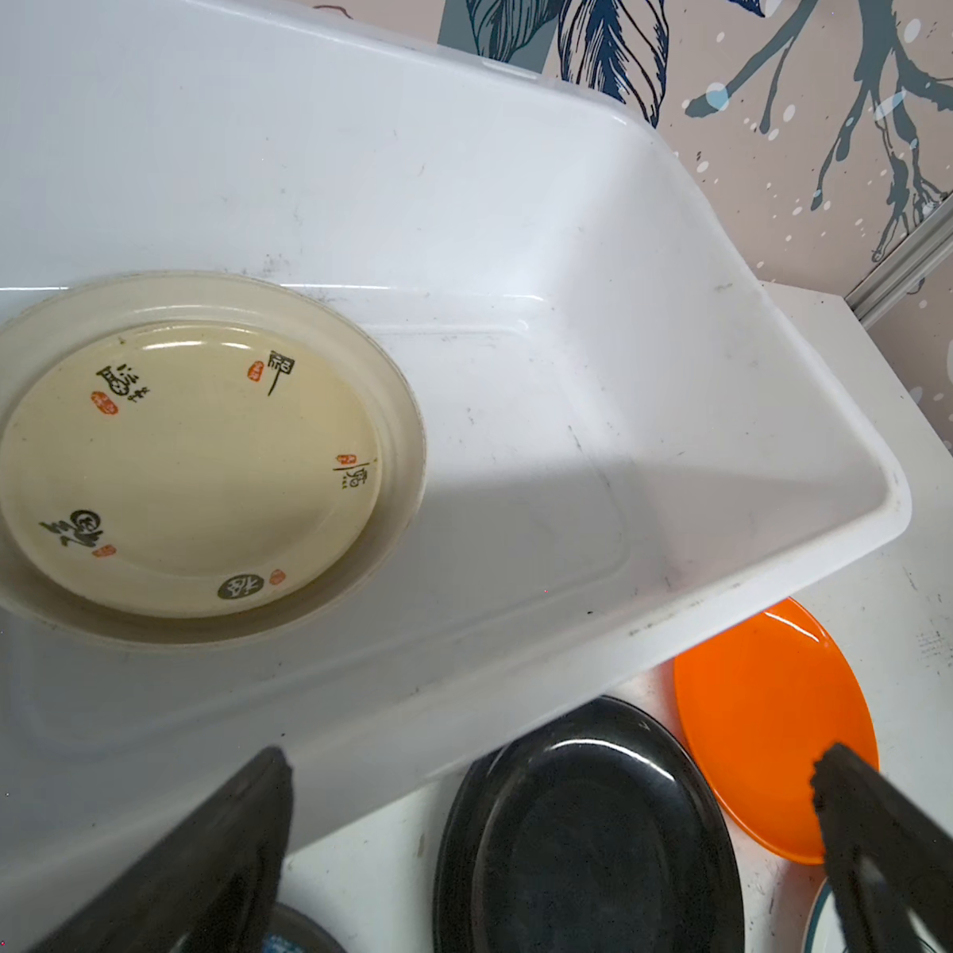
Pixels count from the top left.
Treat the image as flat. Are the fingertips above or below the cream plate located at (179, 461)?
below
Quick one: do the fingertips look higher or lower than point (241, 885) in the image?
higher
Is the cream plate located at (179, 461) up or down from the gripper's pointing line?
down
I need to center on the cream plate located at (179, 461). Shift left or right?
left
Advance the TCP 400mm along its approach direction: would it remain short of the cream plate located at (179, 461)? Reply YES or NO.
NO
